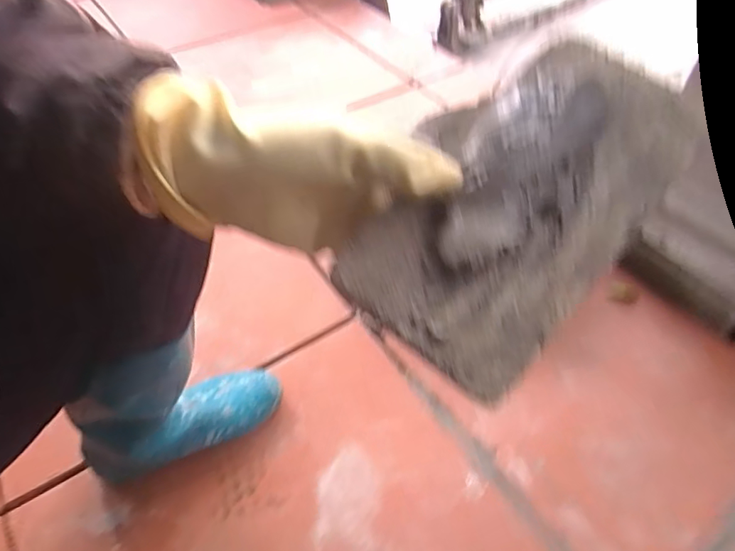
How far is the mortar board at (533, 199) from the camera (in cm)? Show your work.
Edge pixels: (619, 59), (403, 342)
Actual size ≈ 17.5 cm
Size in the image = √((619 − 403)² + (342 − 59)²) = 356 px
Focal length ≈ 500 px
Distance from the camera = focal length × actual size / size in the image = 500 × 17.5 / 356 = 24.6 cm
